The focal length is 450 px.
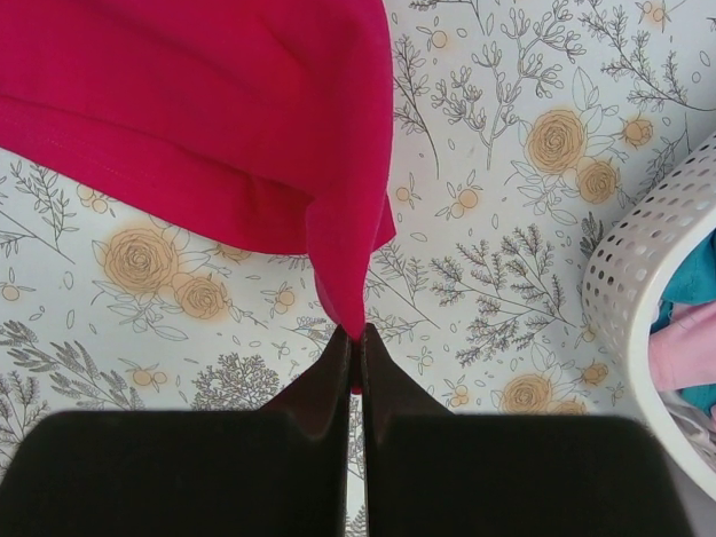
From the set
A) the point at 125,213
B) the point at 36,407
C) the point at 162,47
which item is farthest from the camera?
the point at 36,407

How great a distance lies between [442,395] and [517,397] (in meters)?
0.06

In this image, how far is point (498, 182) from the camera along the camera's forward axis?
0.931 feet

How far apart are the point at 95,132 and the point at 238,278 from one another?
0.364 ft

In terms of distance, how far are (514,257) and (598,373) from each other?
0.12 meters

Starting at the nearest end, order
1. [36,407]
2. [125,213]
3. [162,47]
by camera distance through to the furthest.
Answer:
[162,47], [125,213], [36,407]

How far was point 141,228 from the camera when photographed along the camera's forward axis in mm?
263

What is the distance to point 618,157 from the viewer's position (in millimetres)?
290

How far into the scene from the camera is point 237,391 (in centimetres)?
29.9

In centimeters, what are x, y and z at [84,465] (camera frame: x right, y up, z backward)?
(-1.9, -1.4, -3.1)

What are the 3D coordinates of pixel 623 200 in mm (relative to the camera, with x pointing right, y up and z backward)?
(178, 45, -298)

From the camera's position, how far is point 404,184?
0.906ft

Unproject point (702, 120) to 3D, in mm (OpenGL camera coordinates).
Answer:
(225, 96, -290)

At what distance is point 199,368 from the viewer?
29.1 cm

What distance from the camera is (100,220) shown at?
25.9cm

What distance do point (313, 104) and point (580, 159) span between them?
0.17 m

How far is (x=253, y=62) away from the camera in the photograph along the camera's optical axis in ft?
0.77

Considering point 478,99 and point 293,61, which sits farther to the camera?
point 478,99

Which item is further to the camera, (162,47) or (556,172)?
(556,172)

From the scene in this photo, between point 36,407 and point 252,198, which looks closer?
point 252,198

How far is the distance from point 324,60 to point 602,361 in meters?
0.28

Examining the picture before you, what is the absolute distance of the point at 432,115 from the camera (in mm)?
267

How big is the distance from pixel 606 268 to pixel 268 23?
9.34 inches
